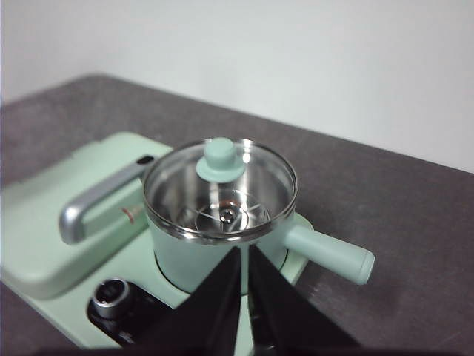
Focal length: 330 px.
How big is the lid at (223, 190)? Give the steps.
Actual span ≈ 15.7 cm
Opposite edges: (144, 190), (296, 190)
Span in pixels = 296 - 144 = 152 px
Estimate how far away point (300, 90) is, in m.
0.723
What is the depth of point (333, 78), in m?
0.672
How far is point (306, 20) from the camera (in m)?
0.641
